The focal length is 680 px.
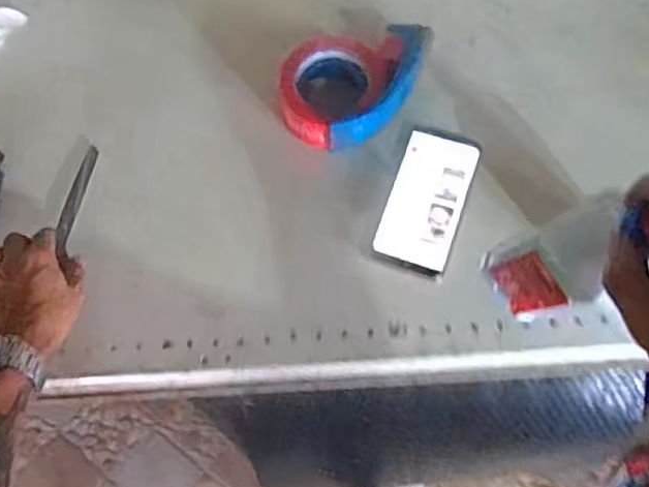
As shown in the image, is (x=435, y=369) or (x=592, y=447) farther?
(x=592, y=447)

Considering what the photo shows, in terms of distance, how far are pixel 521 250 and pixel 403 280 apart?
12.0 centimetres

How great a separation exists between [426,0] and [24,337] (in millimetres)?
578

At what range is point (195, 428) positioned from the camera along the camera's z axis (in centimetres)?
128.8

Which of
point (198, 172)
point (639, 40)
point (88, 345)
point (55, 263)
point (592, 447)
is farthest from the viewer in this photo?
point (592, 447)

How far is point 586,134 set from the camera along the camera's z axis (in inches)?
30.40

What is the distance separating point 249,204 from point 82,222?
172 mm

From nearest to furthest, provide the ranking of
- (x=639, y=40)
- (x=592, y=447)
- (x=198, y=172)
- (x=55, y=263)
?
(x=55, y=263)
(x=198, y=172)
(x=639, y=40)
(x=592, y=447)

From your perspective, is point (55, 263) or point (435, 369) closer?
point (55, 263)

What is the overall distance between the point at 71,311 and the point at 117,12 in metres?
0.399

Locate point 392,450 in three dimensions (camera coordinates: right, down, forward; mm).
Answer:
(129, 400, 1318)

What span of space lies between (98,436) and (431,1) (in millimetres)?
946

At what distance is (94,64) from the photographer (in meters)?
0.763

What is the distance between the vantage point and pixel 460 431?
131.4 centimetres

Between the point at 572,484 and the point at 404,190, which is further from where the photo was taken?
the point at 572,484

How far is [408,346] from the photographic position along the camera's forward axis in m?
0.657

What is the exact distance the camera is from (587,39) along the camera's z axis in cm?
81.5

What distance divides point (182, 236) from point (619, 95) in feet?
1.683

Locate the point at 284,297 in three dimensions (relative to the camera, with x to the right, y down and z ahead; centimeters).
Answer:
(-4.0, 5.3, 66.8)

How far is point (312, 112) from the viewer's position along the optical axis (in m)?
0.708

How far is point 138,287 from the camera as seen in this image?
666 mm

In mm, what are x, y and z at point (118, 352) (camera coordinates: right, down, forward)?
(-201, 106, 644)

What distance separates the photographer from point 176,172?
2.346ft
